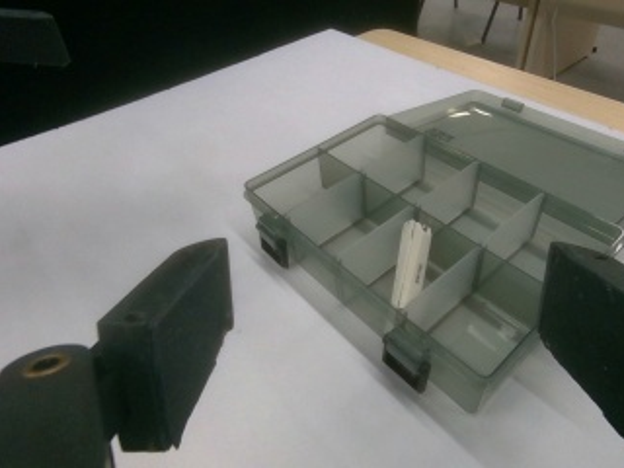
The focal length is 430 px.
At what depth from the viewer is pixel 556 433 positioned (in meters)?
0.189

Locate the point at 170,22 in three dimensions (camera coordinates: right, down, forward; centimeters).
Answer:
(-18.0, -27.2, 55.9)

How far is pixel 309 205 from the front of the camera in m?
0.267

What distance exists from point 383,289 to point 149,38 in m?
0.477

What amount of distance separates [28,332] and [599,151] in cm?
43.2

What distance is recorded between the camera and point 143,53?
21.87 inches

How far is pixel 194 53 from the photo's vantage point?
1.943 ft

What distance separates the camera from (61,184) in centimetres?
38.9

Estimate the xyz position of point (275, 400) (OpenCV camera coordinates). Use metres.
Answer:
(-0.018, 0.086, 0.220)

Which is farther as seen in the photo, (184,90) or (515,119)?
(184,90)

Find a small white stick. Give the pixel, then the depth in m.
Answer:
(412,258), 0.240 m

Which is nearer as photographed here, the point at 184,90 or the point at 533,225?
the point at 533,225

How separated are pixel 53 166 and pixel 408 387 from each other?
0.376 meters

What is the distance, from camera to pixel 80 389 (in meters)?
0.059

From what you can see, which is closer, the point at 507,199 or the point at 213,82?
the point at 507,199

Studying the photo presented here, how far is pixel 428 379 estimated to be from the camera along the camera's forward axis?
212mm

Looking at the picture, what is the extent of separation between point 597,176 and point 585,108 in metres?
0.162

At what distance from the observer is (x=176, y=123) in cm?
44.8
